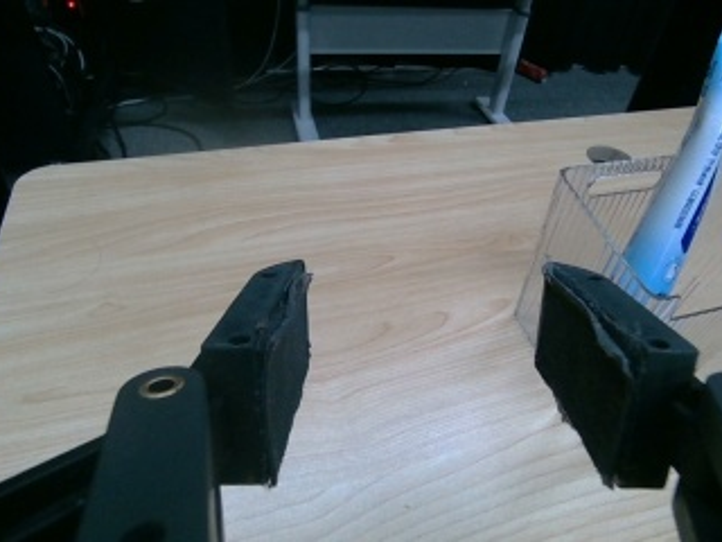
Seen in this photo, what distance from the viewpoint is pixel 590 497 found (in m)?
0.255

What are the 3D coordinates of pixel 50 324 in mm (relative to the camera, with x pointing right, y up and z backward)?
(-195, -33, -312)

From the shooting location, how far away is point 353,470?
0.849ft

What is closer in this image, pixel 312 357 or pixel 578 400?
pixel 578 400

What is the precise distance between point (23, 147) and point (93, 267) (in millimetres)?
1132

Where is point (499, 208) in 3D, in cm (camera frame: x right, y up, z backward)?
(12.2, 5.5, -42.7)

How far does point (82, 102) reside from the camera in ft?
4.844

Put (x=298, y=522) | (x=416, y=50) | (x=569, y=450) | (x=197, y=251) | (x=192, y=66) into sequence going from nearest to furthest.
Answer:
(x=298, y=522), (x=569, y=450), (x=197, y=251), (x=192, y=66), (x=416, y=50)

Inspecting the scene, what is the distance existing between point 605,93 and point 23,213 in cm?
234.9

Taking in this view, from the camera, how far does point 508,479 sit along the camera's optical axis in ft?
0.853

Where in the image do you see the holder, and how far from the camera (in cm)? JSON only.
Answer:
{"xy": [714, 240], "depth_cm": 29.2}

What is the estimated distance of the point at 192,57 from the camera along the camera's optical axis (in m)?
1.472

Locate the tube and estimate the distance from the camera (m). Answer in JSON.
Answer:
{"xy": [702, 170], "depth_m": 0.252}

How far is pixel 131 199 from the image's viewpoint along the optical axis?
0.403 meters

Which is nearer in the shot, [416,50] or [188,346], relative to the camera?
[188,346]

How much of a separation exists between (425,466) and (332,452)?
0.166 feet

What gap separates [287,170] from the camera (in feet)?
1.458

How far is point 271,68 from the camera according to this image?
1.890 metres

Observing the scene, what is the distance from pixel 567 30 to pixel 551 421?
233.1 centimetres
